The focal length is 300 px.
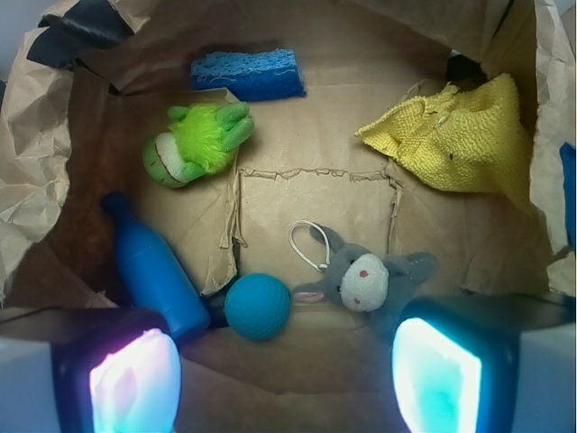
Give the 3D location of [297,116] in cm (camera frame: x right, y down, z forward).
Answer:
(1.6, -7.3, 20.7)

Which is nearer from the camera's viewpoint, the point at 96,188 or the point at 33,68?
the point at 33,68

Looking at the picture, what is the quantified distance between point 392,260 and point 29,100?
18.1 cm

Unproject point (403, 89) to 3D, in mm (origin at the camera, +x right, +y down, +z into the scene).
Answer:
(89, -91, 200)

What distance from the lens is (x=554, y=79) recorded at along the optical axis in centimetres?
9.7

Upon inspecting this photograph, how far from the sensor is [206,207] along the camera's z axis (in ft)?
0.679

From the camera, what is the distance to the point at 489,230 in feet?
0.622

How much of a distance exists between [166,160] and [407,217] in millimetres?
159

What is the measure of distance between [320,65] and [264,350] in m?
0.196

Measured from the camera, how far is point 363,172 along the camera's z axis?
20.1 cm

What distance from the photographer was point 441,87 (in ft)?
0.638

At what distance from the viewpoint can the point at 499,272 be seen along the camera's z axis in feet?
0.561

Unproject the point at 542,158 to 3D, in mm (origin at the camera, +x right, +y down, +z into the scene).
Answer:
(98, -23, 100)

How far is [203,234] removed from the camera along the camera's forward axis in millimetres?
206

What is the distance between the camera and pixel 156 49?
0.183m

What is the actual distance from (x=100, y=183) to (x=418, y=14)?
8.63 inches

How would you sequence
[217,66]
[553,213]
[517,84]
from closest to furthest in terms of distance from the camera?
[553,213] → [517,84] → [217,66]

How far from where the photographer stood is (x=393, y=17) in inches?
6.07

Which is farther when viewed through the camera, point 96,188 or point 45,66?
point 96,188

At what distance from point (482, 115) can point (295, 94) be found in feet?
0.376

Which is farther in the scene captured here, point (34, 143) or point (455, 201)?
point (455, 201)

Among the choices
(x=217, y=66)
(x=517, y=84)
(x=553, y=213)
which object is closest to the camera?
(x=553, y=213)

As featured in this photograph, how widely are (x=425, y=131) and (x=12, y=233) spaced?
0.683ft
